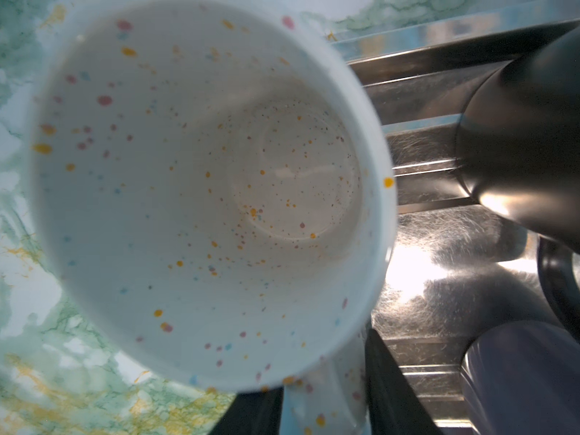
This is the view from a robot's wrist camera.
Question: In this picture, how far from the camera is the tray at x=424, y=180? Use m.
Answer: 0.130 m

Question: what depth is point x=263, y=347 at
Use m.
Answer: 0.073 m

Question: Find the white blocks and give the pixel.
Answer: White blocks not visible

